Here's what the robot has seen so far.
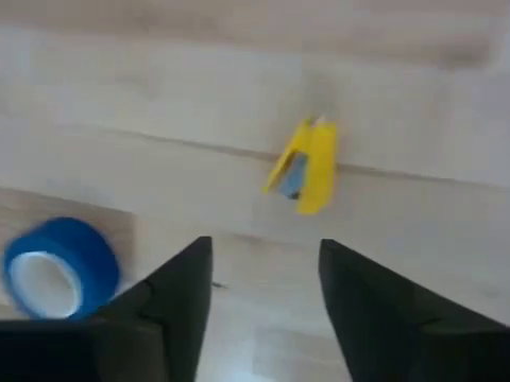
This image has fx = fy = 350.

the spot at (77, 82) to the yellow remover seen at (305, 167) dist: 127 millimetres
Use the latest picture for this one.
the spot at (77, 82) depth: 176 millimetres
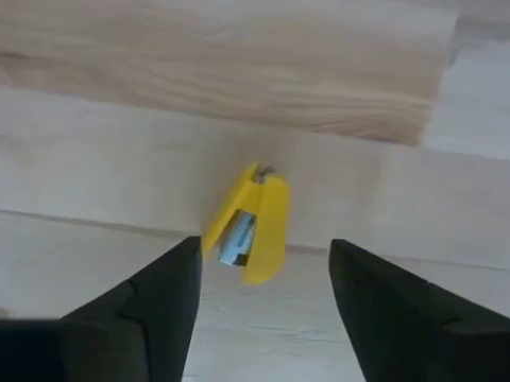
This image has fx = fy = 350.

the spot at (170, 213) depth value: 128 millimetres
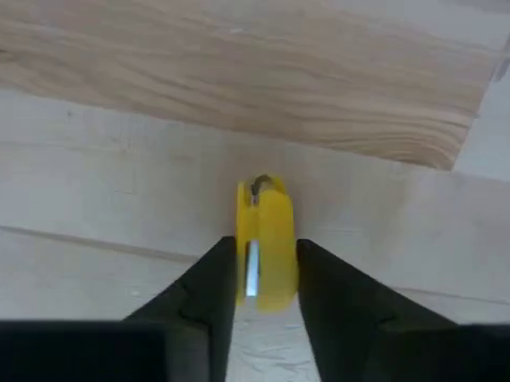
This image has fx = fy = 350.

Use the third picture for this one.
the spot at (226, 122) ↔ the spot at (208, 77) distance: 13 millimetres
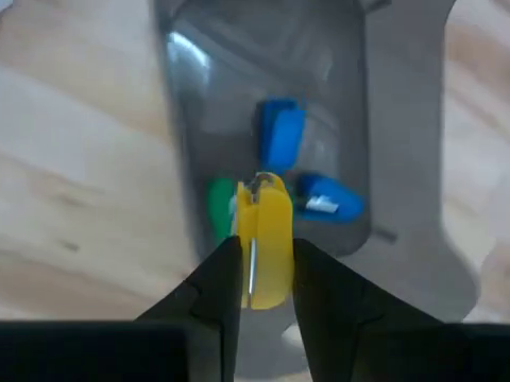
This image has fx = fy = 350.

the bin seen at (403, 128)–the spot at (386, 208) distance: 56 millimetres
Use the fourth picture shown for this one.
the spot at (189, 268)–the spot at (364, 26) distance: 187 millimetres
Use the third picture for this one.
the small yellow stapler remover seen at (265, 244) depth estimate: 98 millimetres
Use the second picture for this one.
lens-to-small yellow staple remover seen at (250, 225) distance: 119 millimetres
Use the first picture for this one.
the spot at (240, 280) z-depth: 193 millimetres
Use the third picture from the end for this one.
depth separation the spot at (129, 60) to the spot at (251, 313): 35 millimetres
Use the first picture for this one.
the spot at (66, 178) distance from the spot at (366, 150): 166 millimetres
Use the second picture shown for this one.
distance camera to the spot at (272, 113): 119 millimetres
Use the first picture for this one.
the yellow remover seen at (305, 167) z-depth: 153 millimetres
